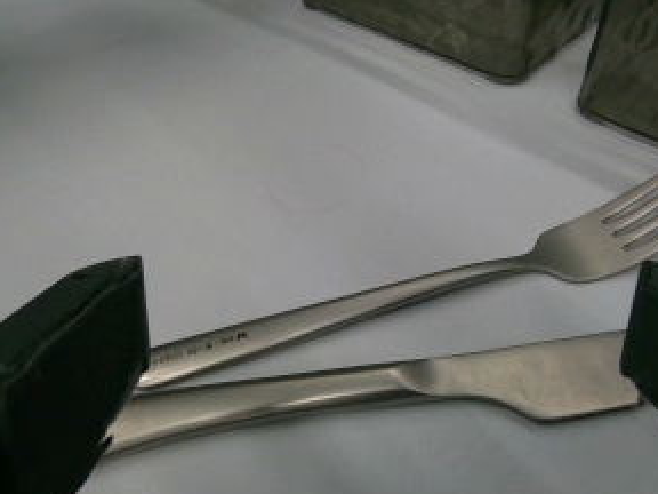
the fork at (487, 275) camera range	15.6 cm
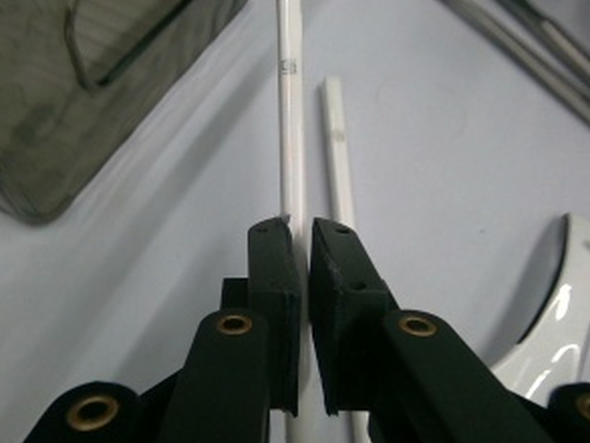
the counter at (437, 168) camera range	17.8 cm
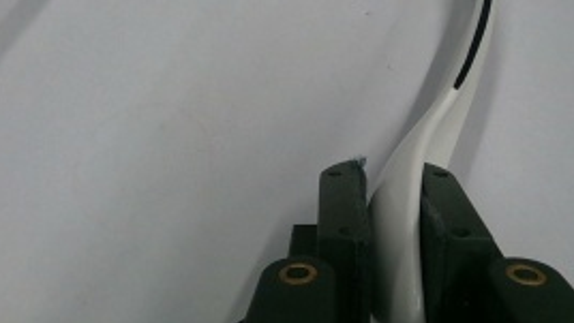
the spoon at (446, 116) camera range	12.3 cm
